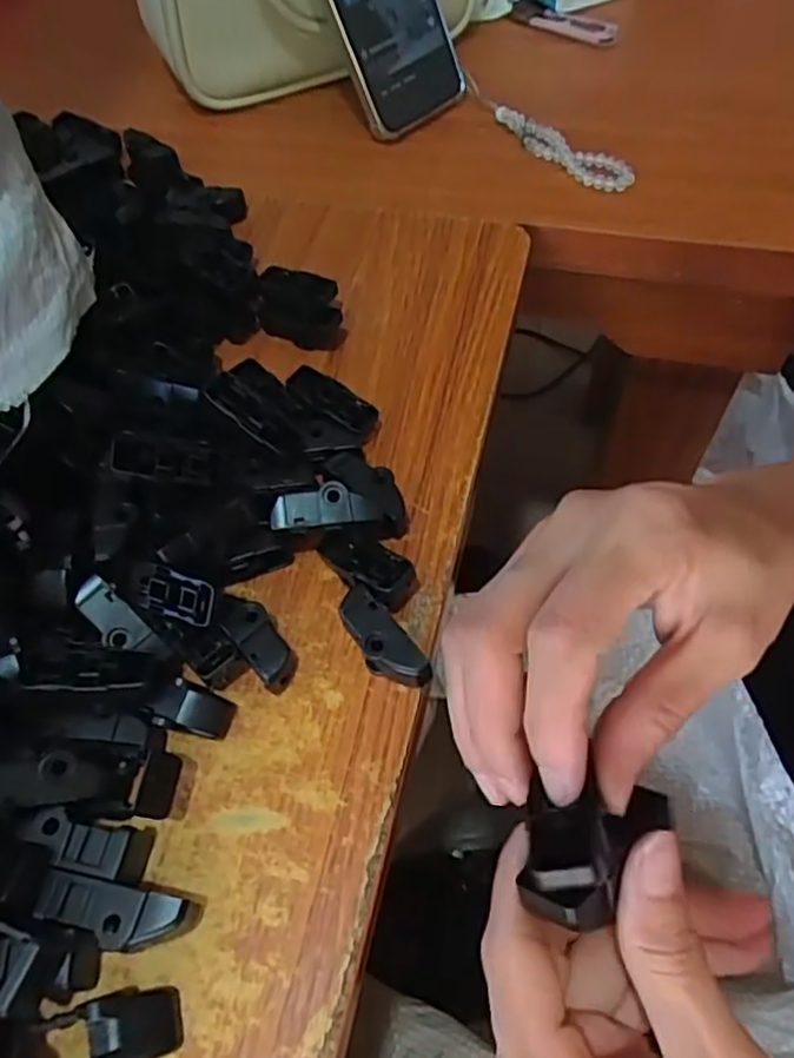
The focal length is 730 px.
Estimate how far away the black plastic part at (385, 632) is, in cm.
29.5
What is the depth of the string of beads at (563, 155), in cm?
47.3
